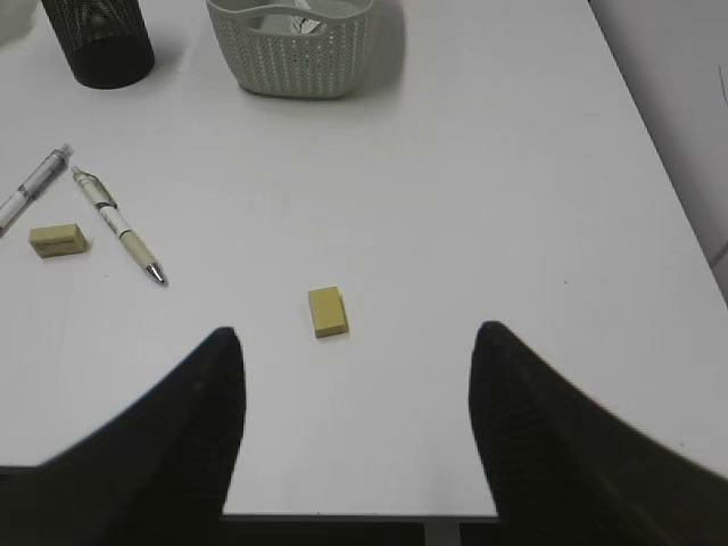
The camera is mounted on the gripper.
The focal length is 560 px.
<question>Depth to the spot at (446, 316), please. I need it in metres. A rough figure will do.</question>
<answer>0.39</answer>
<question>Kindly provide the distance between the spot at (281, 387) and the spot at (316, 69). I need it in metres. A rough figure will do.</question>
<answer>0.28</answer>
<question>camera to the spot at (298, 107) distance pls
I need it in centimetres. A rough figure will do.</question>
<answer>52</answer>
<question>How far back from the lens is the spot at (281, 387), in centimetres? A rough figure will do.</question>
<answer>35</answer>
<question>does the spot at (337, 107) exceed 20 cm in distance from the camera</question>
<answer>Yes.</answer>
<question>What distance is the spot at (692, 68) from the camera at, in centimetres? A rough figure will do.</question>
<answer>49</answer>
